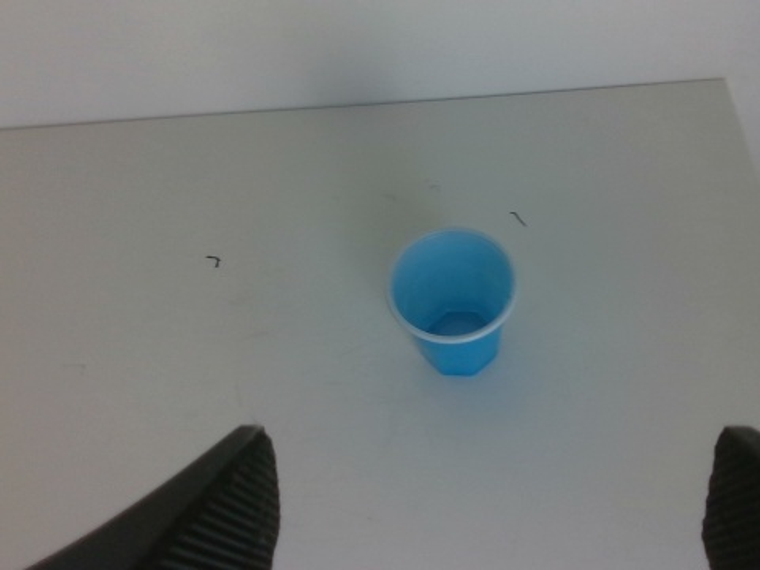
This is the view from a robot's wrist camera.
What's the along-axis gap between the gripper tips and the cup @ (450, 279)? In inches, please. 12.2in
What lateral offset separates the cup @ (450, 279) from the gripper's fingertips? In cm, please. left by 1.1cm
